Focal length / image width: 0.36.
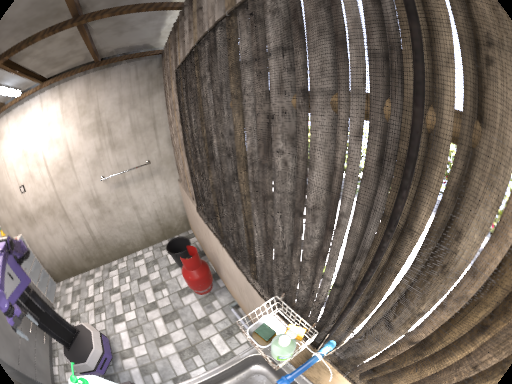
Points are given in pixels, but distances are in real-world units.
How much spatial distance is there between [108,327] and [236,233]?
69.00 inches

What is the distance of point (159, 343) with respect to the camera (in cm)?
103.6

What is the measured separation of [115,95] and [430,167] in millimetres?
2237

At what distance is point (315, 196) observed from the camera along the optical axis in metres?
0.37

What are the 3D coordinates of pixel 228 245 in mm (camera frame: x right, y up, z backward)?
(-165, -321, -1077)

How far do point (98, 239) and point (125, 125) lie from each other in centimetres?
140.1

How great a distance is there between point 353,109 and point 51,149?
2.40 meters

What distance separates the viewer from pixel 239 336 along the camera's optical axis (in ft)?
3.83

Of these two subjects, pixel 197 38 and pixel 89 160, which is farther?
pixel 89 160

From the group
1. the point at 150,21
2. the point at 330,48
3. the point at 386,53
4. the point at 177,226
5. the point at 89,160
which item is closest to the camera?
the point at 386,53

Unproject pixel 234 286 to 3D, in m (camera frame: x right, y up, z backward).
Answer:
(-0.161, -0.706, -1.262)

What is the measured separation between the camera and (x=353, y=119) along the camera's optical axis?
240mm

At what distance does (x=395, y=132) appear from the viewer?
0.19 m

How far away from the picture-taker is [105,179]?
59.23 inches

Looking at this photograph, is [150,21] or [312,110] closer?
[312,110]

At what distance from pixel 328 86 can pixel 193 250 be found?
5.106 feet

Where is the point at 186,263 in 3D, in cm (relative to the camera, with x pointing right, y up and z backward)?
(-56.0, -57.7, -135.3)

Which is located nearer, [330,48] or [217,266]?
[330,48]

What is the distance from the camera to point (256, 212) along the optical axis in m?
0.58

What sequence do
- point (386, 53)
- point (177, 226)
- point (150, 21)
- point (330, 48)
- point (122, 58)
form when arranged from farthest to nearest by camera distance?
point (177, 226)
point (122, 58)
point (150, 21)
point (330, 48)
point (386, 53)

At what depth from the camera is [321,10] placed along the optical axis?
19.3cm

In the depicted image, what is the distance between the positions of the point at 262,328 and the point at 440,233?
1.967ft

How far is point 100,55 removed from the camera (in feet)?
3.23
